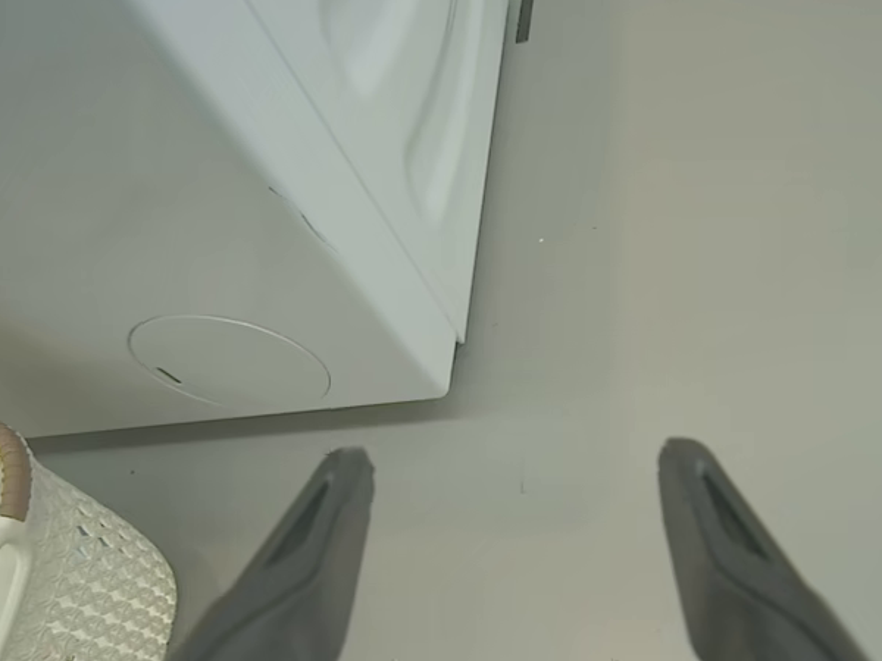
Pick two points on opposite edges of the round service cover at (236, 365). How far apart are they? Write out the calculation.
True span ~ 11.3 cm
Edges: (125, 341), (329, 386)
Span in pixels = sqrt((329 - 125)**2 + (386 - 341)**2) = 209 px
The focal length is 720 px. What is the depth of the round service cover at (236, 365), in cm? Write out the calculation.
Depth = focal length * true span / span in pixels = 720 * 11.3 / 209 = 38.9 cm
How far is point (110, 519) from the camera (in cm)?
41.0
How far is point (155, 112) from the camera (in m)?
0.255
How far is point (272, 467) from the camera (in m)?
0.478
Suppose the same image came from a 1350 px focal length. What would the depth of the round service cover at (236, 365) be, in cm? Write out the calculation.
Depth = focal length * true span / span in pixels = 1350 * 11.3 / 209 = 73.0 cm
